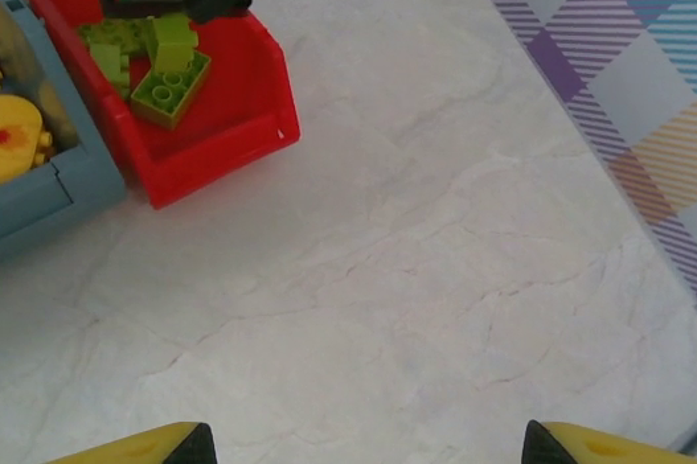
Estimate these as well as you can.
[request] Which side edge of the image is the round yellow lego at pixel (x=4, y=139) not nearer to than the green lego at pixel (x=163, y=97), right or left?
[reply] right
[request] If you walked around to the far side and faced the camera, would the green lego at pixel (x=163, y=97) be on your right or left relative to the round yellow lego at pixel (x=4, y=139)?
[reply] left
